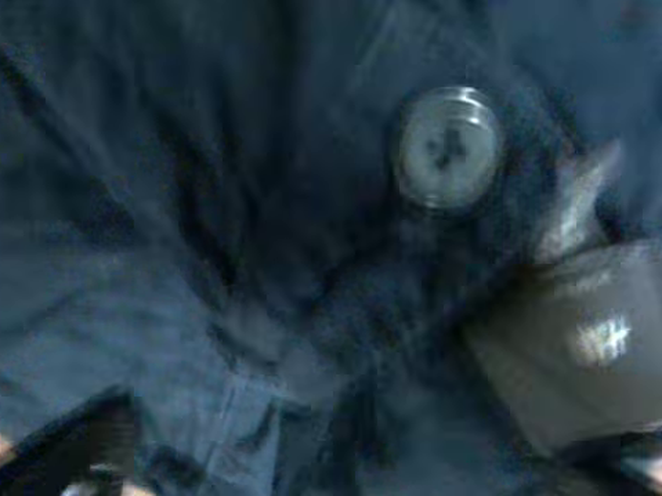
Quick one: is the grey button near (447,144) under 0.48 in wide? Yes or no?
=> No
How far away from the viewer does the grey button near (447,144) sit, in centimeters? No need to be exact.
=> 12 cm
